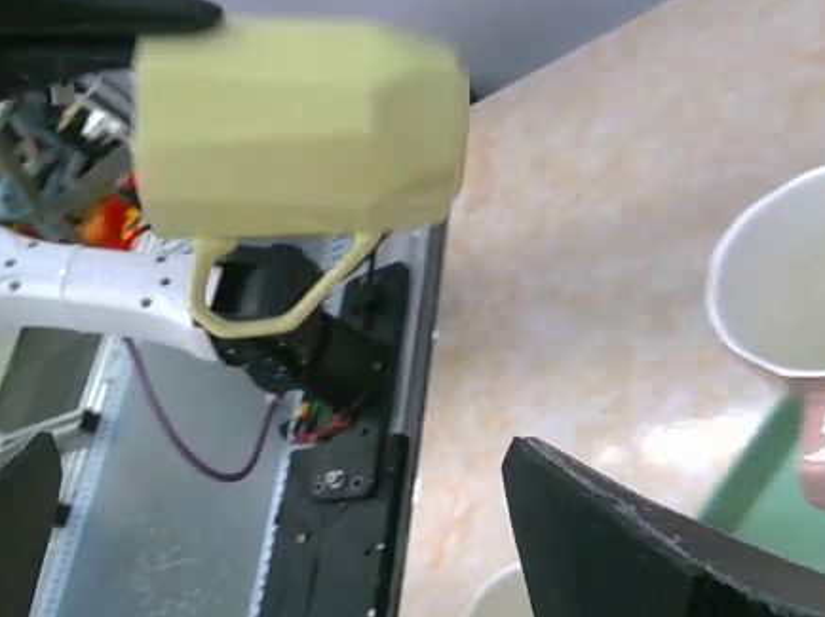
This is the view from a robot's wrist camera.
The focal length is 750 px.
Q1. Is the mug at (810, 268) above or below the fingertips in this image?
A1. above

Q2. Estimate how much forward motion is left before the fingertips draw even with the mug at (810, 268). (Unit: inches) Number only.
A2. 4.9

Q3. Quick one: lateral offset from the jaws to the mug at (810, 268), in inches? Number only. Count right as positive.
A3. +7.8

